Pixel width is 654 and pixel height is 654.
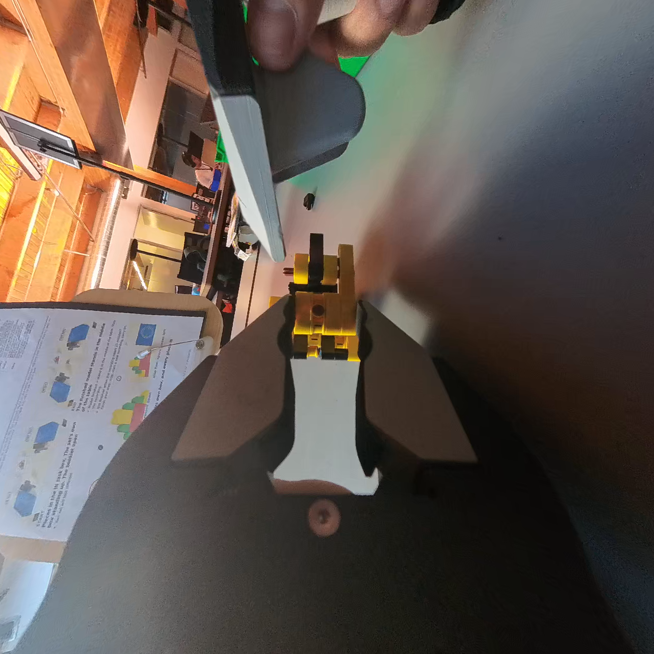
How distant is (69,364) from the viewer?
1.243 ft

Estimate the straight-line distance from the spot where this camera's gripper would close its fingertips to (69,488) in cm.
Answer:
42.5

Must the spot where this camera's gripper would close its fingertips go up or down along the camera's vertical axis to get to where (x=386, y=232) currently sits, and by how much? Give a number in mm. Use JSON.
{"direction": "up", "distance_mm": 42}

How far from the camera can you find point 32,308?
409mm

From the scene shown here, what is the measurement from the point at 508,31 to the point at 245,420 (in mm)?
181

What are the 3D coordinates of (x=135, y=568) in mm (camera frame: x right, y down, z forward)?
(-31, 39, 44)

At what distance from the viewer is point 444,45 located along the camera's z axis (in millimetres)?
149

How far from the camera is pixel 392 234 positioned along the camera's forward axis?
0.160 metres

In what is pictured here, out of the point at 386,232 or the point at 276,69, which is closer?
the point at 276,69

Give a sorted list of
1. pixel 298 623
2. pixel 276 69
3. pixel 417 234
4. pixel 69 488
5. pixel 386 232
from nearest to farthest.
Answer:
pixel 298 623, pixel 276 69, pixel 417 234, pixel 386 232, pixel 69 488

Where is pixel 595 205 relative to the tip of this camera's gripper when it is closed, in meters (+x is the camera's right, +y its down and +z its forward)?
(0.077, -0.020, -0.074)

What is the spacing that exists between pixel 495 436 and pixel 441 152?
0.133m

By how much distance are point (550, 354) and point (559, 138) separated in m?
0.071

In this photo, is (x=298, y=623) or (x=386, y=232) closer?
(x=298, y=623)

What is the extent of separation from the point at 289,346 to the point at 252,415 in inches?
1.83

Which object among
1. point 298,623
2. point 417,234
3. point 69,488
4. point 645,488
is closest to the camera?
point 298,623

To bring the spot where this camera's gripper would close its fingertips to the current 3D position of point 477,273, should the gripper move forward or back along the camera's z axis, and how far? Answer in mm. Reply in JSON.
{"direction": "back", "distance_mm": 45}

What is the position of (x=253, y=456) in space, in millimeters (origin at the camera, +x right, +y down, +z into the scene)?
(-18, 31, 66)

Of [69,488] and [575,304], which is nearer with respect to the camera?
[575,304]

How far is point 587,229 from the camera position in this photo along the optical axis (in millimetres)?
79

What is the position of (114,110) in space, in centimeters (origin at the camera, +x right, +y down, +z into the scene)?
(-356.2, -363.6, 460.2)

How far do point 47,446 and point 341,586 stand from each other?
48.7 centimetres

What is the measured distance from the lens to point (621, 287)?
0.231 feet

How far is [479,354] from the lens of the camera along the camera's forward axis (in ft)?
0.330

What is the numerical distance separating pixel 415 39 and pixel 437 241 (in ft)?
0.497

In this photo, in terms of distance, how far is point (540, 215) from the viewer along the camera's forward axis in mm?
90

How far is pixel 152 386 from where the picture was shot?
0.368 m
